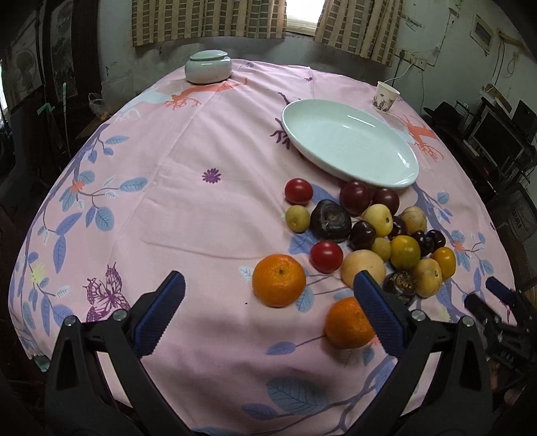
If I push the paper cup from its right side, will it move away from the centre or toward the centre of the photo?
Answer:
toward the centre
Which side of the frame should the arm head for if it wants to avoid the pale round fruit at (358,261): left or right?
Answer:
left
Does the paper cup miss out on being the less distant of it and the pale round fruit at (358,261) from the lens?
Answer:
yes
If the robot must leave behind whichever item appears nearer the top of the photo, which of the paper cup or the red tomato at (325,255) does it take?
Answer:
the red tomato
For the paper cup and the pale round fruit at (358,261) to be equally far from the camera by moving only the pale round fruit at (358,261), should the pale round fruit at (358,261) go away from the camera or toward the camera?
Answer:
away from the camera
